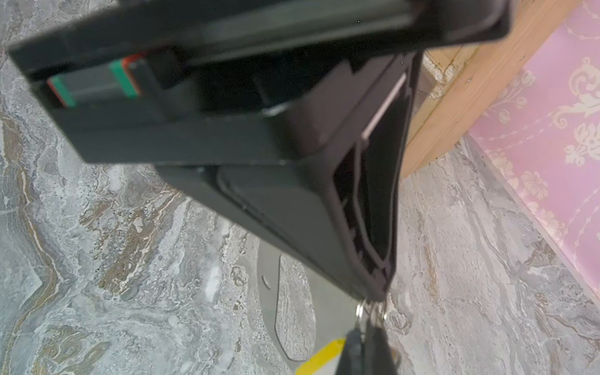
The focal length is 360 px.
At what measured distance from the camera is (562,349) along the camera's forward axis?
1.483 feet

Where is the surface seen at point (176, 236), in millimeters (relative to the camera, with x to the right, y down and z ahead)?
(-125, 46, 418)

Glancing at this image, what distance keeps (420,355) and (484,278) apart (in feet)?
0.49

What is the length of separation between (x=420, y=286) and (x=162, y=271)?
293 millimetres

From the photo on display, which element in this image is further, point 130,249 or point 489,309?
point 489,309

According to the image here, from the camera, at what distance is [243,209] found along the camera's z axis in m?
0.08

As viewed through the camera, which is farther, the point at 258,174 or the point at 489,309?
the point at 489,309

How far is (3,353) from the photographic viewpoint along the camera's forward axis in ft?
1.14

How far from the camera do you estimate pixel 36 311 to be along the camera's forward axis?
0.36 m

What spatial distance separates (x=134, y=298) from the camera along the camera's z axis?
0.38 meters

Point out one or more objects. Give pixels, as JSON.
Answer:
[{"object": "small silver ring", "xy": [367, 315]}, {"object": "keys", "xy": [318, 366]}]

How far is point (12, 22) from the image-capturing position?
504 millimetres

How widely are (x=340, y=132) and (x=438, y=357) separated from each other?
1.407 feet

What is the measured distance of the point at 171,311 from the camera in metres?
0.38

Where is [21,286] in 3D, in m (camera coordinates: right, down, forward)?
(-0.233, 0.075, 0.370)

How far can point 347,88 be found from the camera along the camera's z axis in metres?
0.06

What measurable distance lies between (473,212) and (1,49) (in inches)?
25.52
